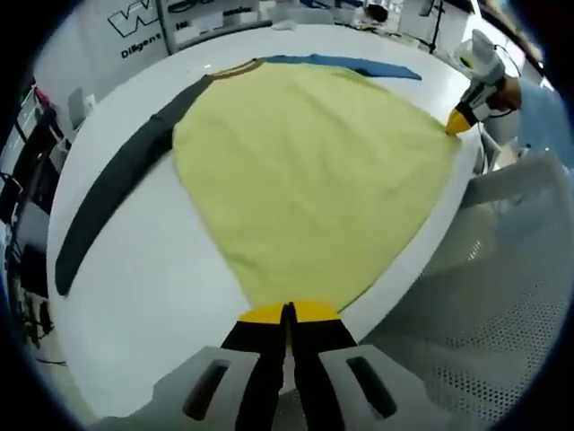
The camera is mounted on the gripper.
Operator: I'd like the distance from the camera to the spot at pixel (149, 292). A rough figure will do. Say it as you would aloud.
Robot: Twelve centimetres.
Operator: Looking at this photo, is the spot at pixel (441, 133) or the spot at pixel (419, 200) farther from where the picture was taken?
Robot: The spot at pixel (441, 133).
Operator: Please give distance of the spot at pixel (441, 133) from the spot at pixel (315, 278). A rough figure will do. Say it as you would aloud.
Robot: Thirty centimetres.
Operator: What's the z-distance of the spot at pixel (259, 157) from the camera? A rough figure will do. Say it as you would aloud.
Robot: Eighteen centimetres.
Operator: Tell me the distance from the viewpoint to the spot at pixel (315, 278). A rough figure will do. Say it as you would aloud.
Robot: Thirteen centimetres.
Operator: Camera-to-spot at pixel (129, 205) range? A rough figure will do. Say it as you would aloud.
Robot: Sixteen centimetres.
